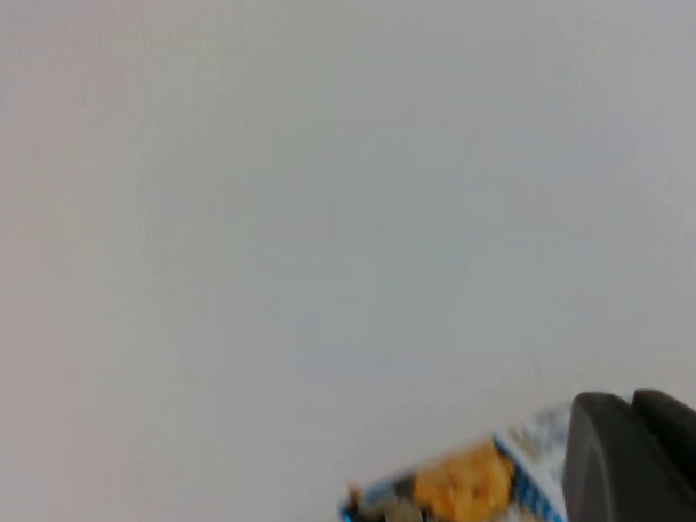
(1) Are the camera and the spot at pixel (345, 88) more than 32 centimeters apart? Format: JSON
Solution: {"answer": true}
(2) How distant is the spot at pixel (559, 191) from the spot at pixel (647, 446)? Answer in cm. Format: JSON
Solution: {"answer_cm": 43.3}
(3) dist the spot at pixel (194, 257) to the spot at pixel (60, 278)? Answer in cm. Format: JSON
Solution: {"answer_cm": 8.5}
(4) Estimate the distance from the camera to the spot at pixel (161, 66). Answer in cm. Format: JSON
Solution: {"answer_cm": 43.7}
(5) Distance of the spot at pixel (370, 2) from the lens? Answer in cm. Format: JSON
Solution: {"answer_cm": 45.6}
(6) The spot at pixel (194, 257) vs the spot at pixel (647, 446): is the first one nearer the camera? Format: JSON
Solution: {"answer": false}
